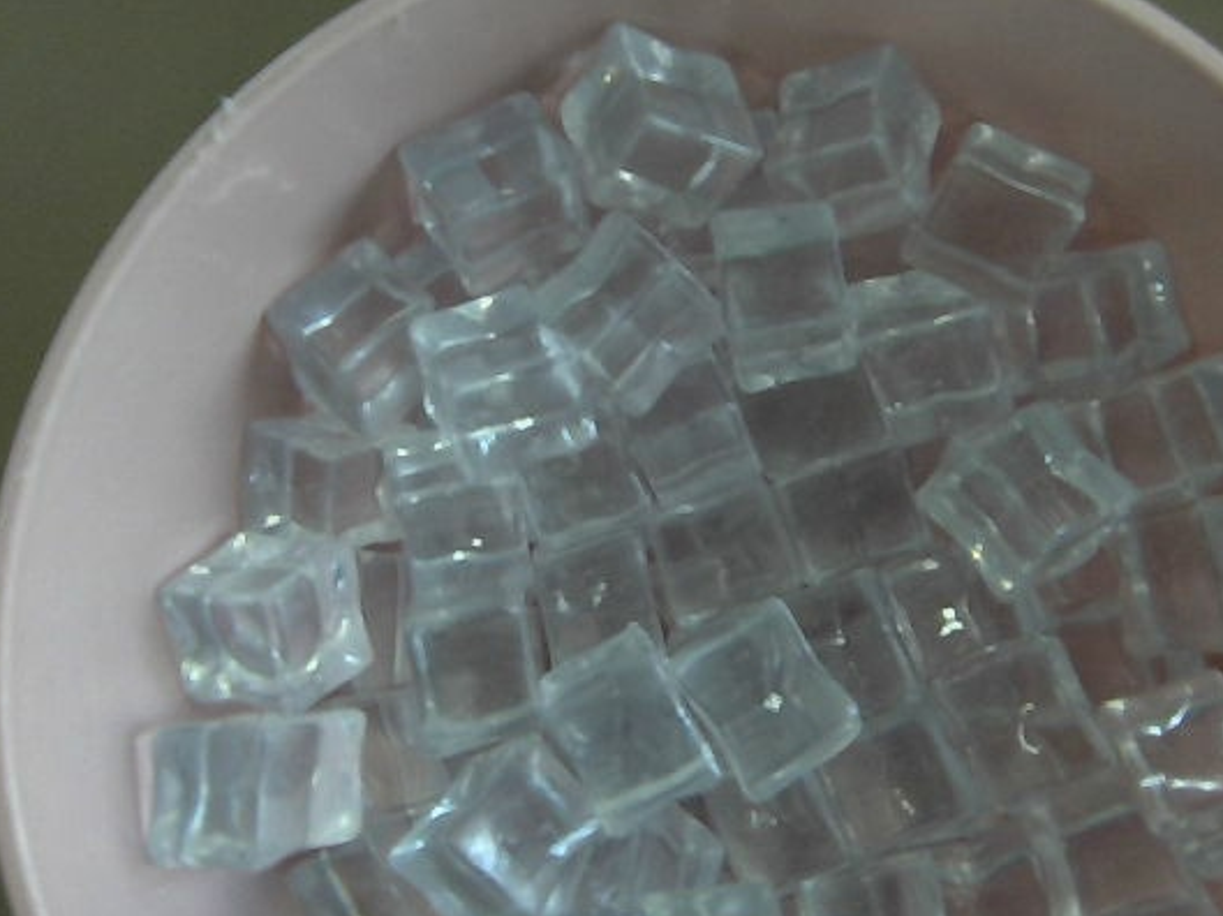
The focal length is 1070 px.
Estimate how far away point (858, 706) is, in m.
0.185
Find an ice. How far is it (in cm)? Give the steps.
Pixel: (250, 789)
Edge pixels: (148, 795), (358, 787)
Span in the image = √((358 − 148)² + (795 − 787)²) = 210 px
Real span ≈ 2.9 cm
Depth = focal length × real span ÷ span in the image = 1070 × 2.9 ÷ 210 = 14.8 cm
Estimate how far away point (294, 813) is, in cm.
15.4
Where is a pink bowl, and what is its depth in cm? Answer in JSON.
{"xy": [1025, 42], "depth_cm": 15.6}
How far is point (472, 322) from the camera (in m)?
0.172
